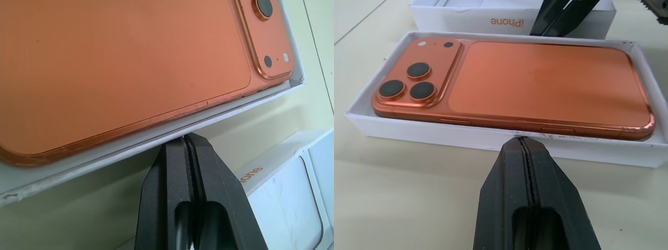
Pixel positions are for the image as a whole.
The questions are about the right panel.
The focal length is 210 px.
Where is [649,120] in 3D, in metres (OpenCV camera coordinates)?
(0.071, -0.003, 0.097)

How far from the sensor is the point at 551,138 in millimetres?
96

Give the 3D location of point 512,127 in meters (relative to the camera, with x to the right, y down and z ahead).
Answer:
(0.006, 0.001, 0.101)

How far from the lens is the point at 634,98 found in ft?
0.35

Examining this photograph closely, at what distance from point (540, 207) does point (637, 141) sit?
6.4cm

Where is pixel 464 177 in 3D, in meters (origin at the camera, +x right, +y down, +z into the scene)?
(-0.019, 0.027, 0.108)

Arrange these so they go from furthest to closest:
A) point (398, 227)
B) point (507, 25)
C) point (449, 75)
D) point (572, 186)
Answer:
point (507, 25)
point (449, 75)
point (398, 227)
point (572, 186)

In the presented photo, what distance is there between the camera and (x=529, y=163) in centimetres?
6.9

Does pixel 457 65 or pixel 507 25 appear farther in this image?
pixel 507 25

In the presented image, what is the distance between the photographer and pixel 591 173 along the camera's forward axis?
10.6 centimetres

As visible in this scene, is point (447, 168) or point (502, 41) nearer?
point (447, 168)

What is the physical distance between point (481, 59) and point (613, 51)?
0.09 meters

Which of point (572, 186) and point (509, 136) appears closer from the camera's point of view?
point (572, 186)

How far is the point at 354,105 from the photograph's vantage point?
0.12m

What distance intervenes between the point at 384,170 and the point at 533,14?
5.92 inches

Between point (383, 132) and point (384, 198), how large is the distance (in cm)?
3.8

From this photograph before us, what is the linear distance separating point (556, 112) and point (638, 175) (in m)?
0.06

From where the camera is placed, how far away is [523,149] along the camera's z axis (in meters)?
0.08

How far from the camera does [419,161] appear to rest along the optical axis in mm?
115

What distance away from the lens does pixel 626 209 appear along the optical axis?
9.7 centimetres

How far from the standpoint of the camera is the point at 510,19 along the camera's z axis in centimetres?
16.7

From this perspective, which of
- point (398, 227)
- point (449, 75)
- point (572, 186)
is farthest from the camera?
point (449, 75)

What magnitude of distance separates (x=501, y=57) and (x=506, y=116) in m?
0.05
